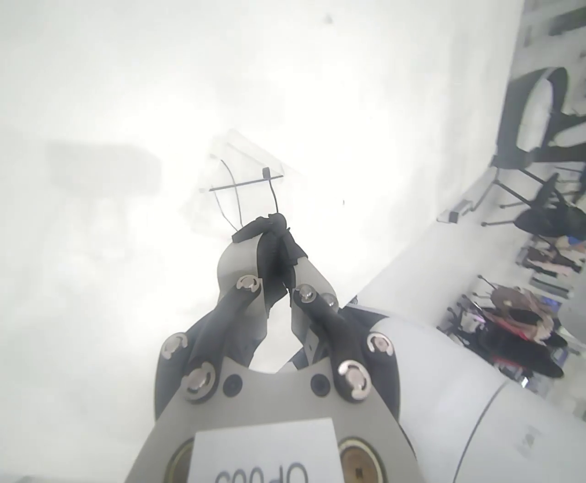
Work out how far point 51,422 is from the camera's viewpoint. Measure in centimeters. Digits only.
20.6
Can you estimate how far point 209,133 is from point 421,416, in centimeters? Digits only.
48.6
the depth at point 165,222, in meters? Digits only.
0.201
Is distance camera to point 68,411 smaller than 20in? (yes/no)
yes
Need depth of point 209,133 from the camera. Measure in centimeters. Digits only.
19.6
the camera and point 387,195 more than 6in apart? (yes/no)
yes
